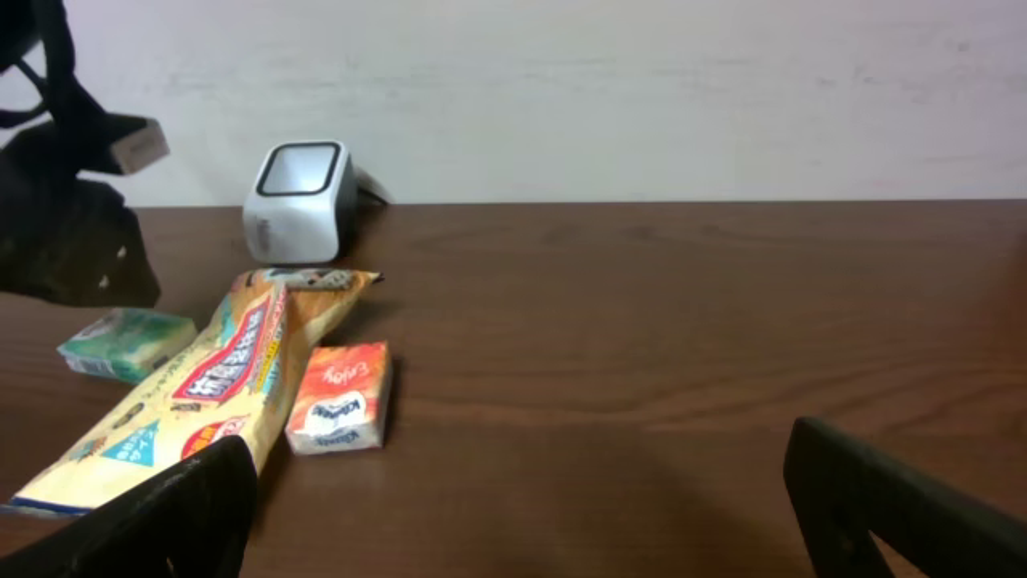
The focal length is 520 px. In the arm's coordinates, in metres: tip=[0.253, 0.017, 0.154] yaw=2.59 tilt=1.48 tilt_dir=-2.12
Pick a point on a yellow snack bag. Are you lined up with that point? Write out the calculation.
Yellow snack bag: at (219, 394)
Spot straight below the gripper: below the image
Gap right in the image ≈ -0.174 m
Gap up in the image ≈ 0.164 m
Image right, in the arm's axes = (cos(yaw), sin(yaw)) = (cos(2.59), sin(2.59)) = (-0.852, 0.524)
Image up, in the arm's axes = (-sin(yaw), cos(yaw)) = (-0.524, -0.852)
Move = gap right × image right + gap up × image up = -0.174 × (-0.852, 0.524) + 0.164 × (-0.524, -0.852) = (0.062, -0.231) m
New position = tip + move = (0.253, 0.017) + (0.062, -0.231) = (0.315, -0.214) m
Distance to move = √(0.062² + (-0.231)²) = 0.239 m
Lined up (within 0.02 m)? 0.239 ≥ 0.02, so no
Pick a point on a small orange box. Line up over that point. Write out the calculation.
Small orange box: at (337, 419)
Spot straight below the gripper: below the image
Gap right in the image ≈ -0.102 m
Gap up in the image ≈ 0.150 m
Image right, in the arm's axes = (cos(yaw), sin(yaw)) = (cos(2.59), sin(2.59)) = (-0.852, 0.524)
Image up, in the arm's axes = (-sin(yaw), cos(yaw)) = (-0.524, -0.852)
Move = gap right × image right + gap up × image up = -0.102 × (-0.852, 0.524) + 0.150 × (-0.524, -0.852) = (0.008, -0.181) m
New position = tip + move = (0.253, 0.017) + (0.008, -0.181) = (0.261, -0.164) m
Distance to move = √(0.008² + (-0.181)²) = 0.181 m
Lined up before the move (within 0.02 m)? 0.181 ≥ 0.02, so no
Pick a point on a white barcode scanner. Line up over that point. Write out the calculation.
White barcode scanner: at (300, 201)
Spot straight below the gripper: below the image
Gap right in the image ≈ -0.197 m
Gap up in the image ≈ 0.386 m
Image right, in the arm's axes = (cos(yaw), sin(yaw)) = (cos(2.59), sin(2.59)) = (-0.852, 0.524)
Image up, in the arm's axes = (-sin(yaw), cos(yaw)) = (-0.524, -0.852)
Move = gap right × image right + gap up × image up = -0.197 × (-0.852, 0.524) + 0.386 × (-0.524, -0.852) = (-0.034, -0.432) m
New position = tip + move = (0.253, 0.017) + (-0.034, -0.432) = (0.219, -0.415) m
Distance to move = √((-0.034)² + (-0.432)²) = 0.433 m
Lined up before the move (within 0.02 m)? 0.433 ≥ 0.02, so no
